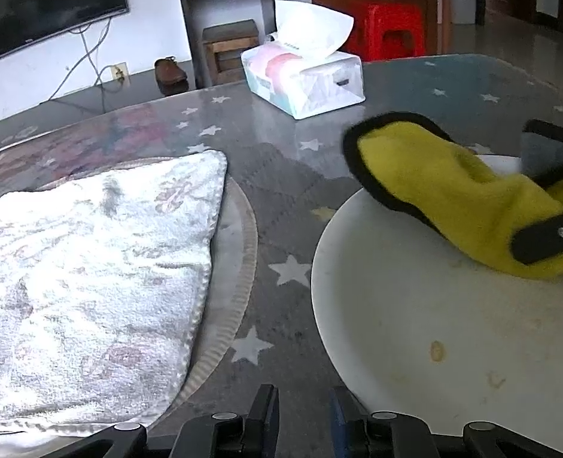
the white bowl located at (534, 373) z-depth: 18.6 cm.
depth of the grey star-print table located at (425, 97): 48.3 cm.
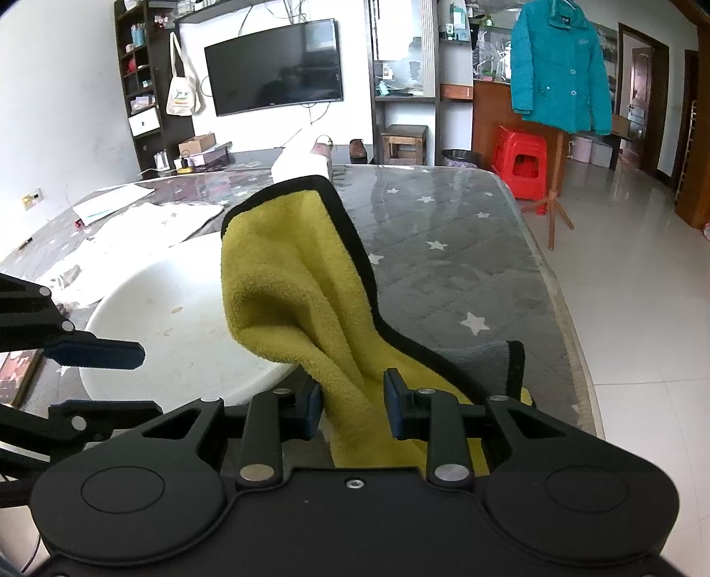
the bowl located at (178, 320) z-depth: 29.2 cm.
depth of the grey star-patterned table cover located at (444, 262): 34.4 cm.
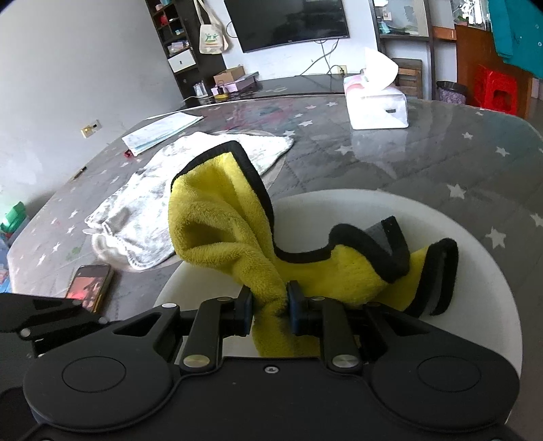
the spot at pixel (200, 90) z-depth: 240.2 cm.
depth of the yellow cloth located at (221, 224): 14.3 cm.
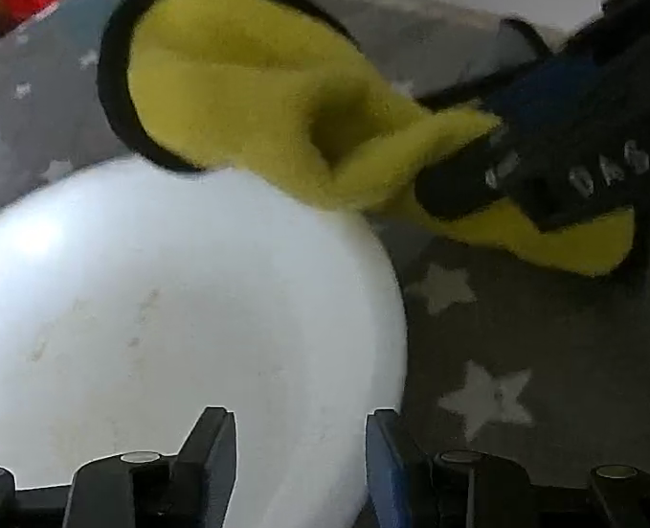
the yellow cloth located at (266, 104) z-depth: 19.4 cm.
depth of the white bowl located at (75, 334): 29.2 cm.
